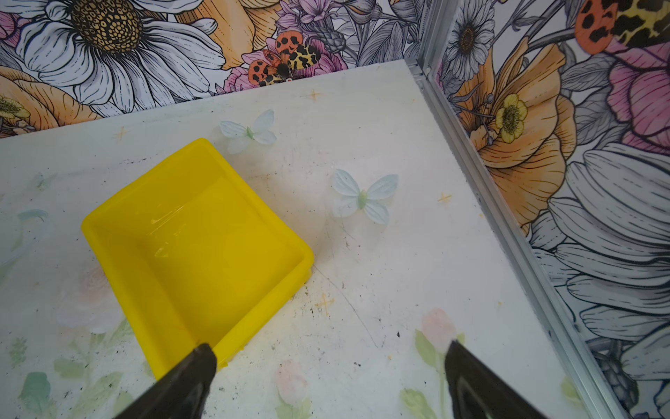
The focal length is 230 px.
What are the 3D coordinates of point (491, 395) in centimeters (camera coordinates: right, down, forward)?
(4.6, 4.6, 6.6)

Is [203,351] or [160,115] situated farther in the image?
[160,115]

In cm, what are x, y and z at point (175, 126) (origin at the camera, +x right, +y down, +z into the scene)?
(-29.8, -17.0, 45.3)

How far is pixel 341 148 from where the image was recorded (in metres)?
0.410

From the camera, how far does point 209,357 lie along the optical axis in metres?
0.089

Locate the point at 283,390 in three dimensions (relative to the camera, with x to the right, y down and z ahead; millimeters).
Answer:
(-52, 184, 271)

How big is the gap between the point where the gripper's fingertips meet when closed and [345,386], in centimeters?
21.9

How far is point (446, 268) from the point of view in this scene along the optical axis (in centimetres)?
31.8

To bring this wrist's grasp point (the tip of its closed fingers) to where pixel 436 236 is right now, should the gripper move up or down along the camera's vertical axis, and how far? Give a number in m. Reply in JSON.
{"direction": "up", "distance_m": 0.028}

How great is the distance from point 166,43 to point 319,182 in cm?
35.9

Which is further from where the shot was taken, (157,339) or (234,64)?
(234,64)

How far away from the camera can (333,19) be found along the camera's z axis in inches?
17.23

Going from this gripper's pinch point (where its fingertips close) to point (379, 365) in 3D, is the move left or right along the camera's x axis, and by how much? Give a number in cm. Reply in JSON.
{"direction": "right", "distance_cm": 6.1}

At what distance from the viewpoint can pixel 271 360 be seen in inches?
11.19

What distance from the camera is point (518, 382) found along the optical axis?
264 mm

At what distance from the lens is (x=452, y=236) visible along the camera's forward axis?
336 millimetres

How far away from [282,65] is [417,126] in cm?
30.2

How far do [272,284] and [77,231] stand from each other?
33.3 cm

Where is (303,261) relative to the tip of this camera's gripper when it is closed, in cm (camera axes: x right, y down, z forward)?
(-2.7, -0.9, 16.0)

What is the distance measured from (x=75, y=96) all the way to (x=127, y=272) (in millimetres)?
415

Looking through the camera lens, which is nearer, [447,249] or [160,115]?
[447,249]

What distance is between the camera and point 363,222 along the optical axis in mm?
352

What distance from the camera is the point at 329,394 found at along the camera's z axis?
0.879 ft

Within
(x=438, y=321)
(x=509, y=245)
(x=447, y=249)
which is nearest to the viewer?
(x=438, y=321)

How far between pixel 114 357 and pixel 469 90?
679 mm

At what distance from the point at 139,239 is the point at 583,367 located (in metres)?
0.636

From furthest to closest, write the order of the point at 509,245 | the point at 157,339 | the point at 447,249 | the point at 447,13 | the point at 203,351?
the point at 447,13 → the point at 509,245 → the point at 447,249 → the point at 157,339 → the point at 203,351
